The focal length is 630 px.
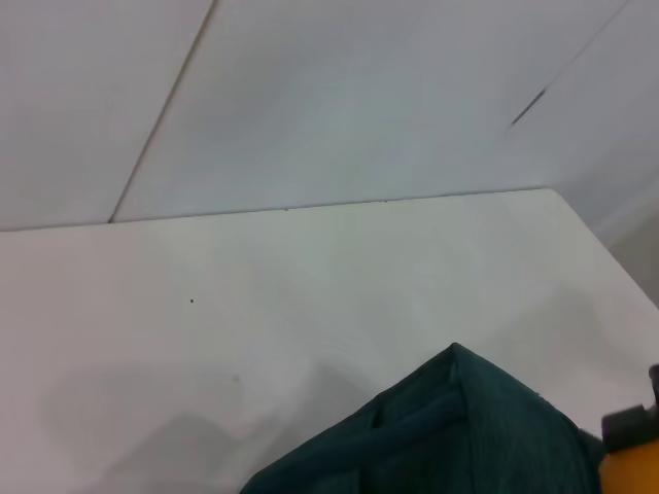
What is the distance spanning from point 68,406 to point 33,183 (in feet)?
0.390

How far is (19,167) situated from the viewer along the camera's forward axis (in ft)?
1.059

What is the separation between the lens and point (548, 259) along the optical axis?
708 mm

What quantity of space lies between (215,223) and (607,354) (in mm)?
430

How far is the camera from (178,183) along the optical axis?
1.336 ft

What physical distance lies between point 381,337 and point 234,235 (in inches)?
5.34

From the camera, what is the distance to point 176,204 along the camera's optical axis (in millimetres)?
425

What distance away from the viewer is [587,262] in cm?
75.8

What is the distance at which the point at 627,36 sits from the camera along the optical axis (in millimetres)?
575

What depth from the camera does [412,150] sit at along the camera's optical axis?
1.781 ft

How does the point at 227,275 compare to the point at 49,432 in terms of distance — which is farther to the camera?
the point at 227,275

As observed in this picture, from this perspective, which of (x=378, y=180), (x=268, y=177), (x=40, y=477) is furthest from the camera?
(x=378, y=180)

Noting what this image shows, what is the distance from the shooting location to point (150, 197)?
1.325ft

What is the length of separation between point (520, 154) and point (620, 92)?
0.405 ft

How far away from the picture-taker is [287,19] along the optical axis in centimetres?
33.4

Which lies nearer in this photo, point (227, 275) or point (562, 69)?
point (227, 275)

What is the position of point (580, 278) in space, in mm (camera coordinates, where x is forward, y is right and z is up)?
(721, 293, -32)

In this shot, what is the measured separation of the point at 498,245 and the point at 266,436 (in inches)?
15.26

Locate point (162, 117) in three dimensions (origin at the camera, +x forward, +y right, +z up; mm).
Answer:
(347, -89, 73)

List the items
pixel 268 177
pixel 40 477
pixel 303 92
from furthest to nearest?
pixel 268 177, pixel 303 92, pixel 40 477

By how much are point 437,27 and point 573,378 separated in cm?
35.2

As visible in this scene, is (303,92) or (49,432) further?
(303,92)

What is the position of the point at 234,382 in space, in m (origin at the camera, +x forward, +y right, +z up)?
(0.381, -0.054, -0.080)
